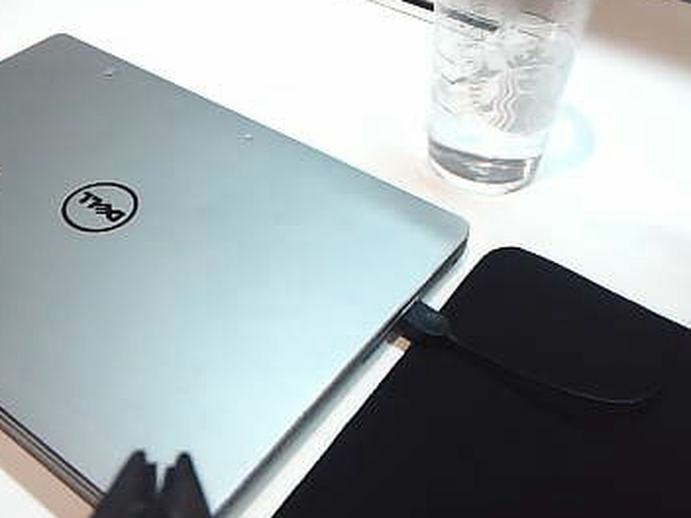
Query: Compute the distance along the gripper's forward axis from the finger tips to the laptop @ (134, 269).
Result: Approx. 0.277 m.
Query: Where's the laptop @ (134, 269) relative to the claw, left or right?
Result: It's left for the laptop @ (134, 269).
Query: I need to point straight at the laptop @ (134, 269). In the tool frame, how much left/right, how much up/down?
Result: The gripper should go 0.053 m left and 0.199 m down.
